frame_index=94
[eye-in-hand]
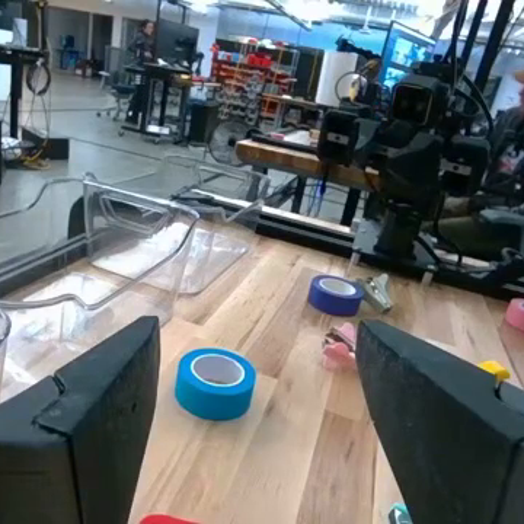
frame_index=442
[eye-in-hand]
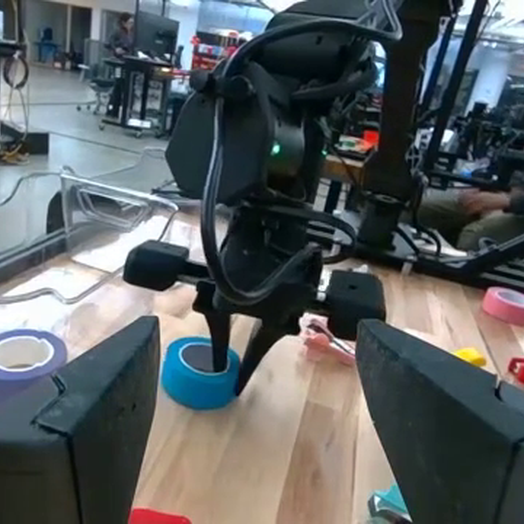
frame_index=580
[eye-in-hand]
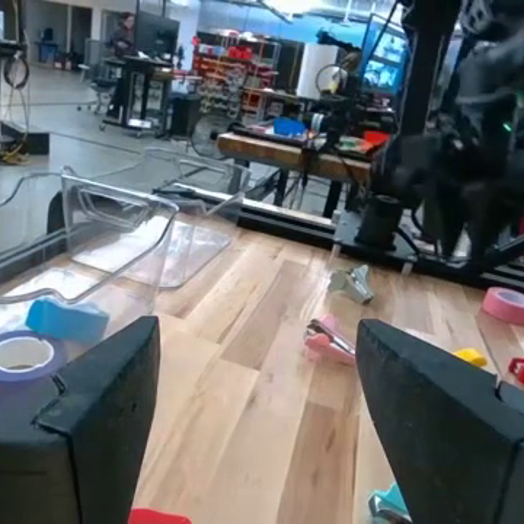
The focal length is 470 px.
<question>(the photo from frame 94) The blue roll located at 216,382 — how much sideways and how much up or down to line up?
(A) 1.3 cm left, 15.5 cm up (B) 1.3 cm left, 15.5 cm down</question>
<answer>B</answer>
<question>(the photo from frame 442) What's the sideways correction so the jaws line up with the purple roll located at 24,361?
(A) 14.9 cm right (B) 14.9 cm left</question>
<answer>B</answer>
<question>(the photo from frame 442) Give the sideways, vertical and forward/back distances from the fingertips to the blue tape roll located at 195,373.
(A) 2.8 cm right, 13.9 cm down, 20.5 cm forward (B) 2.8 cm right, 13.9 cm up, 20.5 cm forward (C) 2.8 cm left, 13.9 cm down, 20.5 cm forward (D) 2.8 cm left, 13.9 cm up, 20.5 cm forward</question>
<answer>C</answer>
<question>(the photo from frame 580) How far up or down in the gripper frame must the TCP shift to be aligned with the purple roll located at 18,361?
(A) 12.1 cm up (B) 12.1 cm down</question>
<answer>B</answer>
